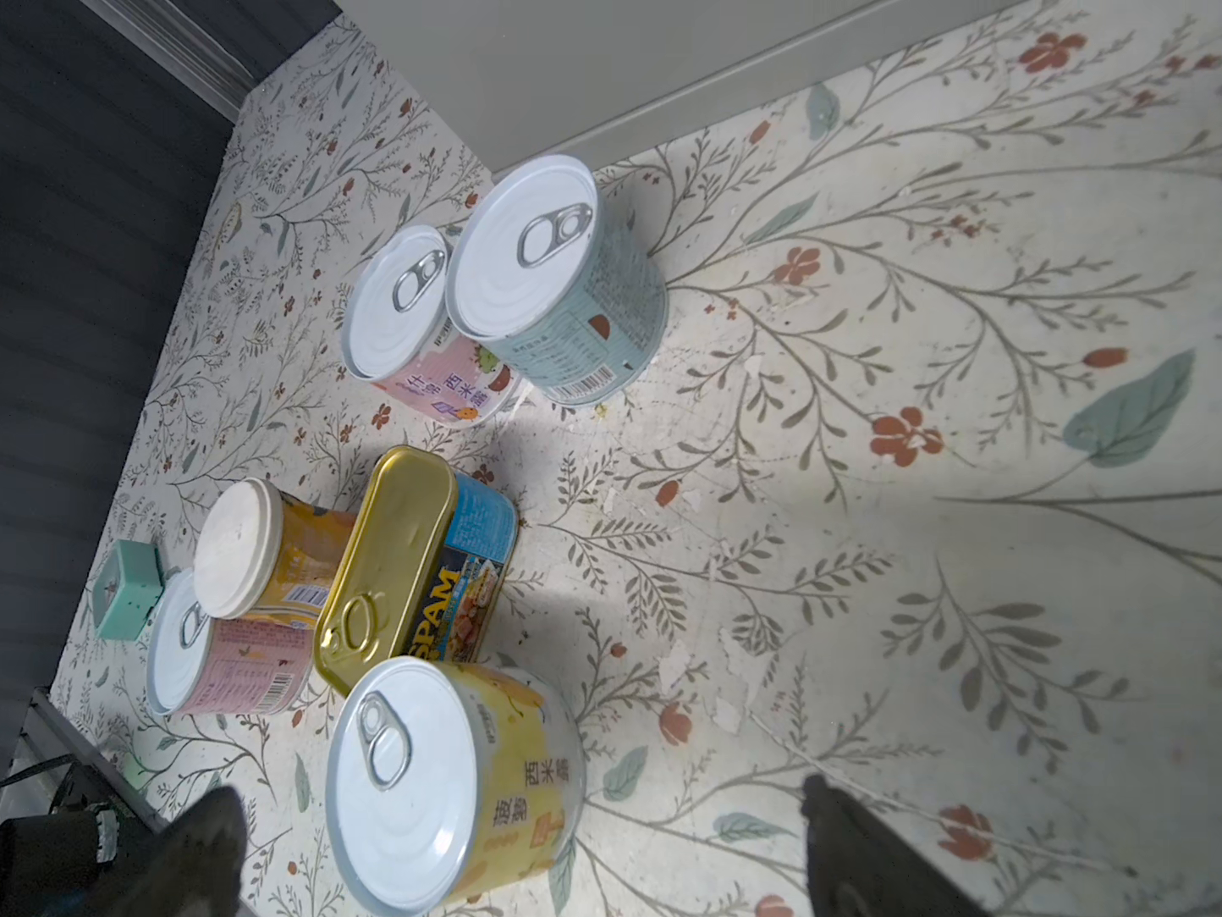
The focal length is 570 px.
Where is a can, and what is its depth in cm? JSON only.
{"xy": [453, 759], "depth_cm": 17.9}
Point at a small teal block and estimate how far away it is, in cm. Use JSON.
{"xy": [126, 590], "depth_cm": 47.1}
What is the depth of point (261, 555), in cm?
26.3
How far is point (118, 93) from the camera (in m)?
0.669
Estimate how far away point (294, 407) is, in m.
0.433
